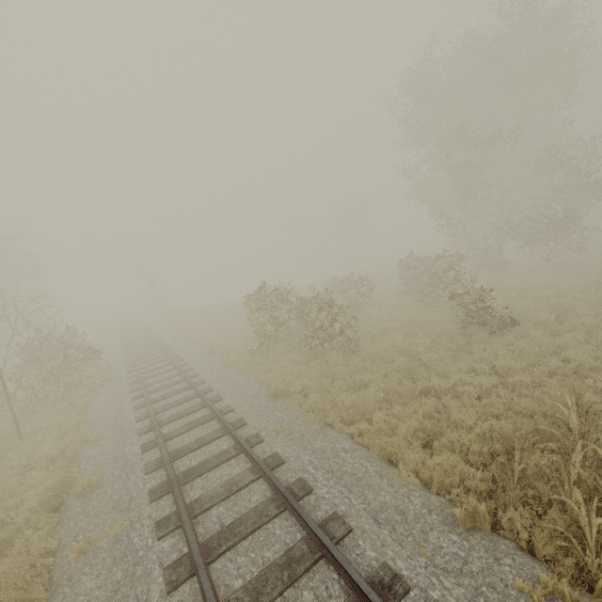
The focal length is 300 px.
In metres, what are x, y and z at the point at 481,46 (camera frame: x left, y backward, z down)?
(-10.88, -18.19, -15.37)

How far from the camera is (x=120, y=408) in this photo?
428 inches

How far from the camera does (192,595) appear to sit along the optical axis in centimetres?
406

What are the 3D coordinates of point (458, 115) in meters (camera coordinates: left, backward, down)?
(-10.24, -19.56, -12.07)

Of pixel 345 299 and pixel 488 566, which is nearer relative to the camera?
pixel 488 566

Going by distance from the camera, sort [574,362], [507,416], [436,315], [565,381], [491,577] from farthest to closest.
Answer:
[436,315] > [574,362] > [565,381] > [507,416] > [491,577]

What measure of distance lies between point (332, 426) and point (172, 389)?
6.75m

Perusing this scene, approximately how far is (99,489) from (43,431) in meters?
5.98

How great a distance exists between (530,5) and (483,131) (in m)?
7.09

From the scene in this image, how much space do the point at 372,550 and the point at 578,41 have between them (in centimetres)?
2849

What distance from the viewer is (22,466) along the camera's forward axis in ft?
30.1

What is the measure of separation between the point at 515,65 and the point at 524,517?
2499 centimetres

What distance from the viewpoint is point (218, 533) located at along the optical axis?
15.9 ft

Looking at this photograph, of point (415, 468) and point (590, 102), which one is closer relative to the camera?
point (415, 468)

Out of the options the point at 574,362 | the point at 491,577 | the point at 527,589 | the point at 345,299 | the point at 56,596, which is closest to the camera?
the point at 527,589

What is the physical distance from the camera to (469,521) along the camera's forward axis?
14.5 ft

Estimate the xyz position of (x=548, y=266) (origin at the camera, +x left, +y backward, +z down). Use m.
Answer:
(-16.55, -20.09, -2.29)

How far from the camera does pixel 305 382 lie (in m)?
10.4

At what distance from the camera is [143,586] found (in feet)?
14.3

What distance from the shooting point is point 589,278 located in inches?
604

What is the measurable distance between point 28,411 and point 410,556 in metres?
16.1

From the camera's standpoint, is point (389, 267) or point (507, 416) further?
point (389, 267)

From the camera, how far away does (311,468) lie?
599cm
